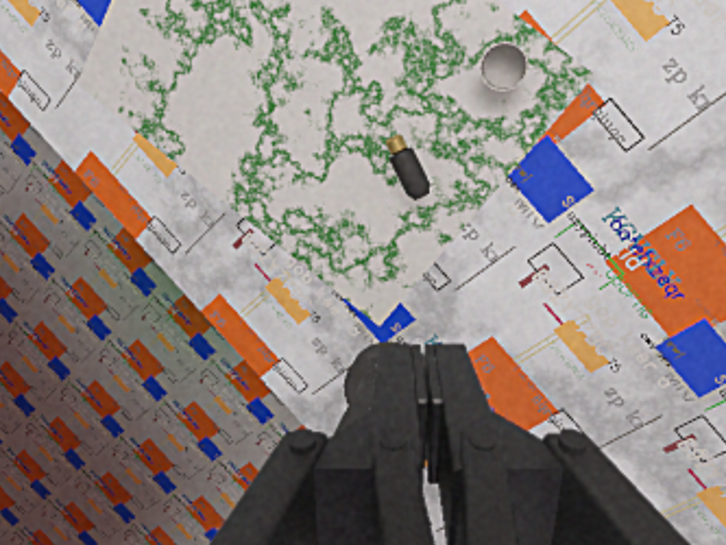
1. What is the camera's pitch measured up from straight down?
28 deg
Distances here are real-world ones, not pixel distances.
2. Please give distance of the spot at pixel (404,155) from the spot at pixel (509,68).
10.2 cm
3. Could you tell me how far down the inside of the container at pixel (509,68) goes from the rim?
2.3 cm
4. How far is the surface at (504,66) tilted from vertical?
90 deg
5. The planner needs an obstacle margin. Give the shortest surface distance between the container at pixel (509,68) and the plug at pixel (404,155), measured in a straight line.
7.6 cm
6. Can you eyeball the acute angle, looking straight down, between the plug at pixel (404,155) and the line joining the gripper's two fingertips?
62 deg
